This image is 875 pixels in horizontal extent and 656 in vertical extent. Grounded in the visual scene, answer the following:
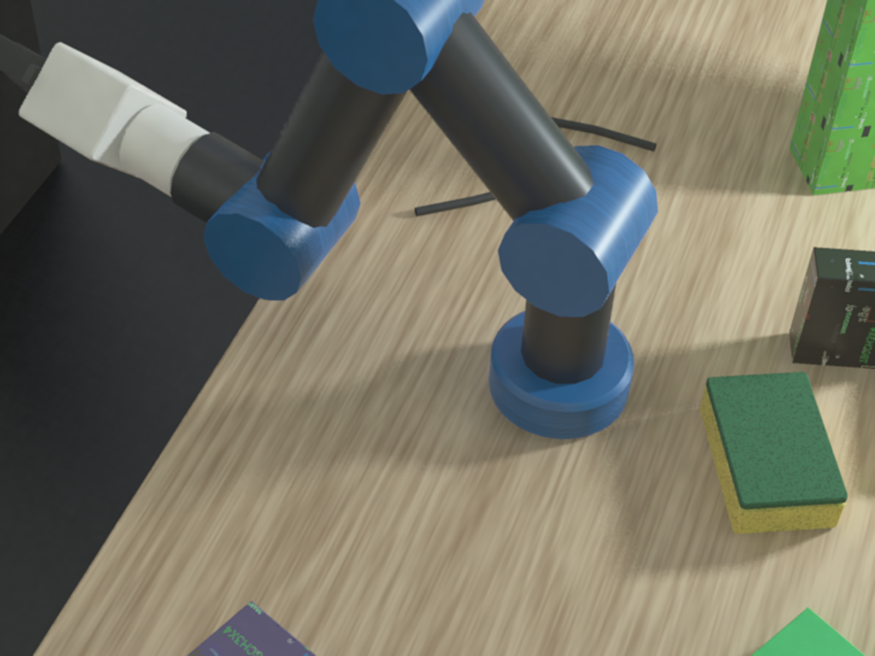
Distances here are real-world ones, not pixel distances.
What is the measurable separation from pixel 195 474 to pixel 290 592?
0.107 metres

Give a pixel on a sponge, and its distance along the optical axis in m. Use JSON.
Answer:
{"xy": [772, 453], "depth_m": 0.960}

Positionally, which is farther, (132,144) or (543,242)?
(132,144)

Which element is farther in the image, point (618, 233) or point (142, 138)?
point (142, 138)

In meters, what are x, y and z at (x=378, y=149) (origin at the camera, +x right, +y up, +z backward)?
(-0.044, 0.135, -1.187)

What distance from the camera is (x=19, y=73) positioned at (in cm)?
102.9

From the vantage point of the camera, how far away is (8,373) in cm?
198.5

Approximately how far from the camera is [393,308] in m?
1.076

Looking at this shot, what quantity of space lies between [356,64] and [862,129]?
0.433 m

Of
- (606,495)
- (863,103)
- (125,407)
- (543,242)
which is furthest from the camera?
(125,407)

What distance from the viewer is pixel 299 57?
2431mm

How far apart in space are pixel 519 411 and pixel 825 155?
12.67 inches

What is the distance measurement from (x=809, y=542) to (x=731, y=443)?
0.247ft

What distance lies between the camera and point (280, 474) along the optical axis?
978mm

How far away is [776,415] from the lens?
38.58 inches

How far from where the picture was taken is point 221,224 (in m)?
0.966

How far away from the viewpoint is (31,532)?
5.983 ft

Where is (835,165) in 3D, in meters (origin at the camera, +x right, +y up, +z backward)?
(0.289, 0.118, -1.145)
